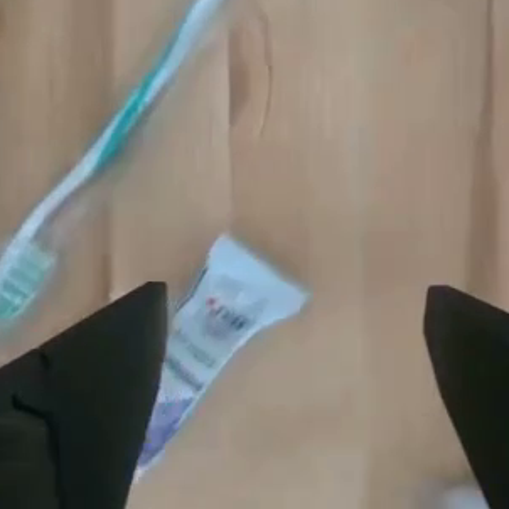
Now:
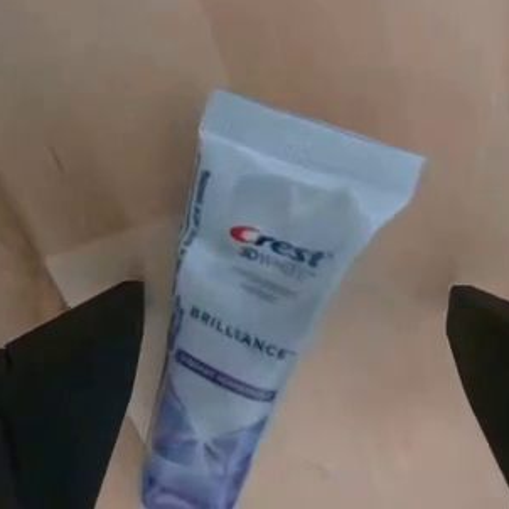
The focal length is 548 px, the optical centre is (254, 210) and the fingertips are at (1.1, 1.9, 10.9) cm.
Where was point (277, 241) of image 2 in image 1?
[228, 310]
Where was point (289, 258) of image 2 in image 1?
[229, 321]
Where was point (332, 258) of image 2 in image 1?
[249, 325]
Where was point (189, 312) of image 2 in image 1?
[176, 333]
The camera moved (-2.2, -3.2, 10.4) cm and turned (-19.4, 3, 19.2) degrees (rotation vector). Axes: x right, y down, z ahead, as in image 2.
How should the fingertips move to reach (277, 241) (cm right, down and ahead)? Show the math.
Match in image 1: (228, 310)
Lens distortion: small
Without the rotation = (228, 310) rotated by (19.4, -3, -19.2) degrees = (203, 134)
Disparity in y = 134 - 241 = -107 px
Pixels from centre = 134 - 210 = -76 px
Depth = (focal length * move down - pixels from centre * move ahead) / disparity = (548 * (-3.2) - (-76) * 10.4) / (-107) = (-1753.6 - (-790.4)) / (-107) = -963.2 / (-107) = 9.0 cm
Right of the camera = (x - centre x) * depth / focal length = (277 - 254) * 9.0 / 548 = 0.4 cm
Down from the camera = (y - centre y) * depth / focal length = (241 - 210) * 9.0 / 548 = 0.5 cm
Offset = (right, down, depth) - fingertips = (0.4, 0.5, 9.0) - (1.1, 1.9, 10.9) = (-0.7, -1.4, -1.9) cm
Between the fingers? no
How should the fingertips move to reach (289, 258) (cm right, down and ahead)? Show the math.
Match in image 1: (229, 321)
Lens distortion: small
Without the rotation = (229, 321) rotated by (19.4, -3, -19.2) degrees = (208, 144)
Disparity in y = 144 - 258 = -114 px
Pixels from centre = 144 - 210 = -66 px
Depth = (focal length * move down - pixels from centre * move ahead) / disparity = (548 * (-3.2) - (-66) * 10.4) / (-114) = (-1753.6 - (-686.4)) / (-114) = -1067.2 / (-114) = 9.4 cm
Right of the camera = (x - centre x) * depth / focal length = (289 - 254) * 9.4 / 548 = 0.6 cm
Down from the camera = (y - centre y) * depth / focal length = (258 - 210) * 9.4 / 548 = 0.8 cm
Offset = (right, down, depth) - fingertips = (0.6, 0.8, 9.4) - (1.1, 1.9, 10.9) = (-0.5, -1.1, -1.5) cm
Between the fingers? maybe
